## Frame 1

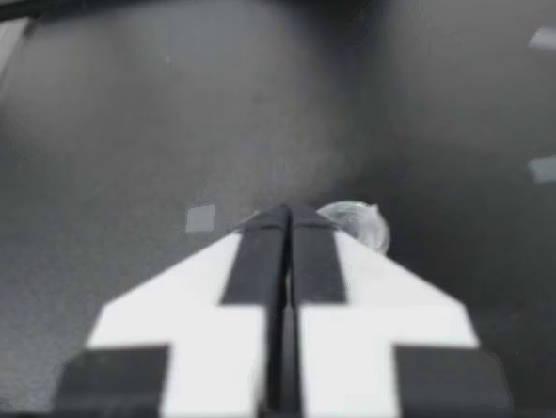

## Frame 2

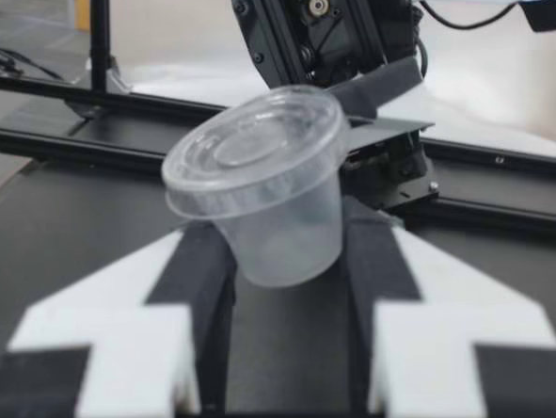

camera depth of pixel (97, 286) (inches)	3
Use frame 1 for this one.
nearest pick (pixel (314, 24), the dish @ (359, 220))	dish @ (359, 220)
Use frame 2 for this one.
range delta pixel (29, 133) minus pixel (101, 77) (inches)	-5
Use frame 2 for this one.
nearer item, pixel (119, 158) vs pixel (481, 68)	pixel (119, 158)
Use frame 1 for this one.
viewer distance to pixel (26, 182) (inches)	18
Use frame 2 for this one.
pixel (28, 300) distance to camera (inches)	17
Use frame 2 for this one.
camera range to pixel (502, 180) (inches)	28
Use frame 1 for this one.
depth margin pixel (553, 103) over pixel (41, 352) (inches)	2
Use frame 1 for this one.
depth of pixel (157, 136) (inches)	18
